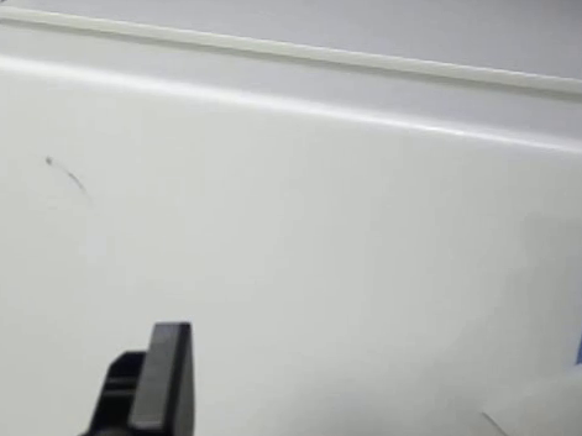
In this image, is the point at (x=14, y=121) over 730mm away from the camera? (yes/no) No.
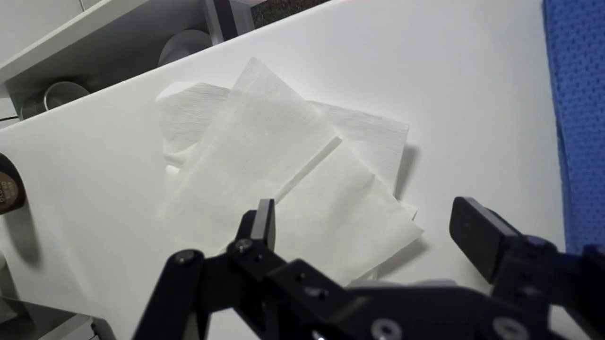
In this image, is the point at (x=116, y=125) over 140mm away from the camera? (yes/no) Yes.
